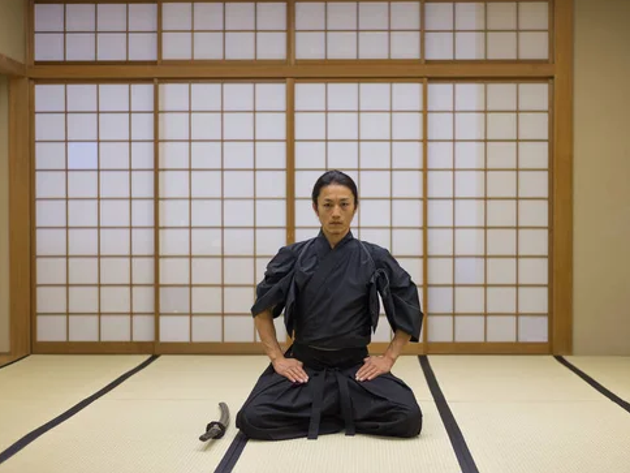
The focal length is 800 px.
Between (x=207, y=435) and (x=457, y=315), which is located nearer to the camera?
(x=207, y=435)

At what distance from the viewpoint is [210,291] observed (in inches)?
216

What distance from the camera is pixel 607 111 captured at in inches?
207

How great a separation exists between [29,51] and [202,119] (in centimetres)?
123

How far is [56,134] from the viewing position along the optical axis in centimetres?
553

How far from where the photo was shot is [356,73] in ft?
17.6

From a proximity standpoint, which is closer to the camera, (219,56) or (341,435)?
(341,435)

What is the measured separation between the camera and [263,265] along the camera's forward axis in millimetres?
5481

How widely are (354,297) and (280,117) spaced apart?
2398 mm

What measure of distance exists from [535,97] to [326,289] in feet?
8.94

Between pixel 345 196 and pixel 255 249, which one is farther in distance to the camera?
pixel 255 249

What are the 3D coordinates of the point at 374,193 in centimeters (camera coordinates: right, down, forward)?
(40, -29, 544)

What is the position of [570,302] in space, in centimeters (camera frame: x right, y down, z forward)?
(170, 44, 529)

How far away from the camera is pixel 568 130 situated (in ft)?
17.2

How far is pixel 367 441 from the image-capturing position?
3.19m

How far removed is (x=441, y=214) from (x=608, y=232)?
1103mm

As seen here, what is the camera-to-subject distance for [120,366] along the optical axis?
499 centimetres

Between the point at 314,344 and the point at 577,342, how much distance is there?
2.61m

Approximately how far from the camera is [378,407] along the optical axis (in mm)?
3237

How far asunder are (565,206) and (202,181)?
2.43 m

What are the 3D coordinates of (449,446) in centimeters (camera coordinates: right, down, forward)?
(53, 82, 312)
